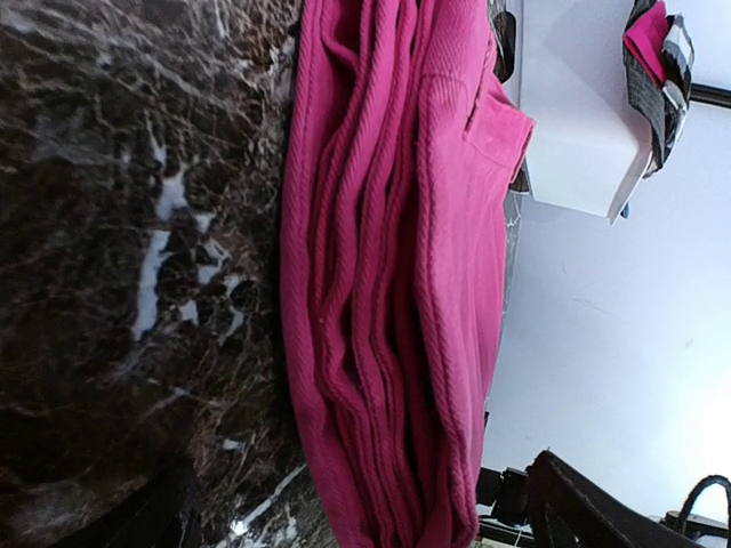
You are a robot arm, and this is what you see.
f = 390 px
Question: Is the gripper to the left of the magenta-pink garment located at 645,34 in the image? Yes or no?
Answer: yes

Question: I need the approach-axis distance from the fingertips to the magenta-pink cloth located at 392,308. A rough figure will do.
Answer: 0.04 metres

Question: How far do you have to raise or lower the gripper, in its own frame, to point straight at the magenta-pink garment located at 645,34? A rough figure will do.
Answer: 0.20 metres up

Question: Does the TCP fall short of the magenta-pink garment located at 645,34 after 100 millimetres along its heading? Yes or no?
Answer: yes

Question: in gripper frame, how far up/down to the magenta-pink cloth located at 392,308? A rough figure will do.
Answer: 0.03 metres up

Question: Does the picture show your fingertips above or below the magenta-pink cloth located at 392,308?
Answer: below

